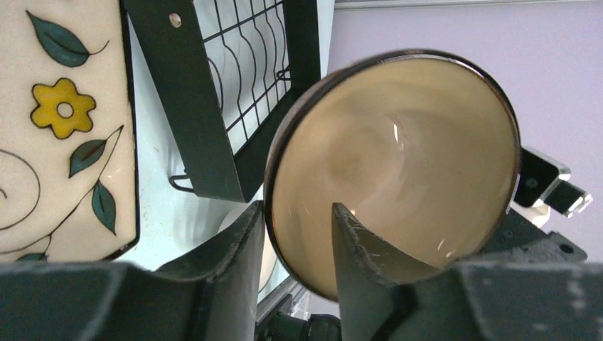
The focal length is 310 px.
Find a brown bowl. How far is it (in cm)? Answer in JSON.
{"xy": [396, 145], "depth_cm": 16.3}
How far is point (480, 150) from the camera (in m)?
0.155
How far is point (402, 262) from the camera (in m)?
0.076
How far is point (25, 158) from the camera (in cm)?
16.2
